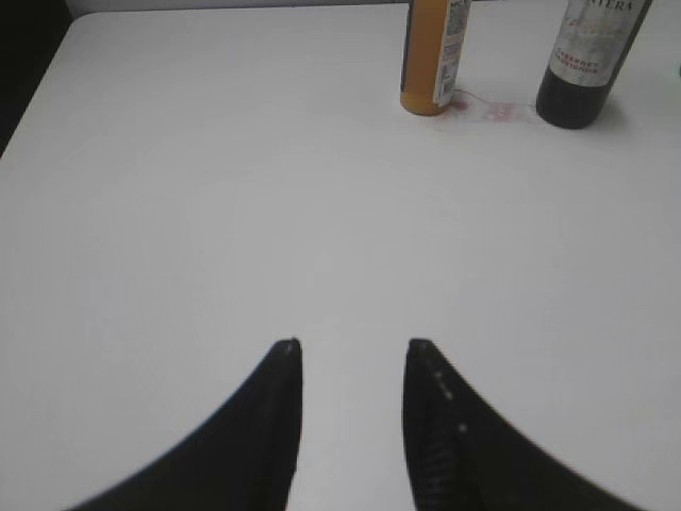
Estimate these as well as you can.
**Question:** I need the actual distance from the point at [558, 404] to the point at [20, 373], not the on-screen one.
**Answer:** I'd say 33.4cm.

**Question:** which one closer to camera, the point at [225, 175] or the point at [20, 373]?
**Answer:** The point at [20, 373] is in front.

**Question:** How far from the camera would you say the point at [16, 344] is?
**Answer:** 34.4cm.

